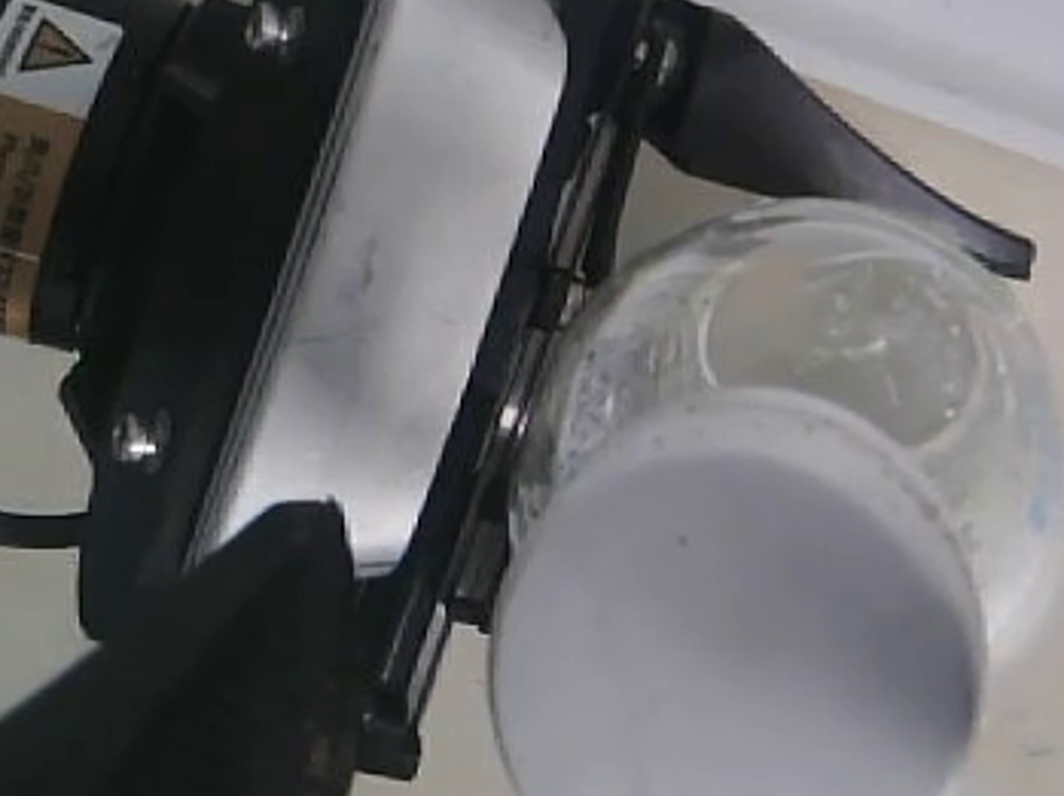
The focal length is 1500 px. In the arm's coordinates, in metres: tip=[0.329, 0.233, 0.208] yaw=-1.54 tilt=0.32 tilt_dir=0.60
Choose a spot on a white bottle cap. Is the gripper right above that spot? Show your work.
White bottle cap: at (736, 669)
Spot straight below the gripper: (740, 616)
Gap right in the picture: about 0.001 m
Gap up in the picture: about -0.003 m
Picture right, in the arm's axes = (cos(yaw), sin(yaw)) = (cos(-1.54), sin(-1.54)) = (0.031, -1.000)
Picture up, in the arm's axes = (-sin(yaw), cos(yaw)) = (1.000, 0.031)
Move = gap right * picture right + gap up * picture up = 0.001 * (0.031, -1.000) + (-0.003) * (1.000, 0.031) = (-0.003, -0.001) m
New position = tip + move = (0.329, 0.233) + (-0.003, -0.001) = (0.326, 0.232) m
Length of the move = sqrt((-0.003)^2 + (-0.001)^2) = 0.003 m
Lined up (within 0.02 m)? 0.003 < 0.02, so yes
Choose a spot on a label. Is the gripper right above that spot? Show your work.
Label: at (44, 65)
Spot straight below the gripper: (740, 616)
Gap right in the picture: about -0.107 m
Gap up in the picture: about 0.042 m
Picture right, in the arm's axes = (cos(yaw), sin(yaw)) = (cos(-1.54), sin(-1.54)) = (0.031, -1.000)
Picture up, in the arm's axes = (-sin(yaw), cos(yaw)) = (1.000, 0.031)
Move = gap right * picture right + gap up * picture up = -0.107 * (0.031, -1.000) + 0.042 * (1.000, 0.031) = (0.039, 0.108) m
New position = tip + move = (0.329, 0.233) + (0.039, 0.108) = (0.368, 0.341) m
Length of the move = sqrt(0.039^2 + 0.108^2) = 0.115 m
Lined up (within 0.02 m)? 0.115 >= 0.02, so no
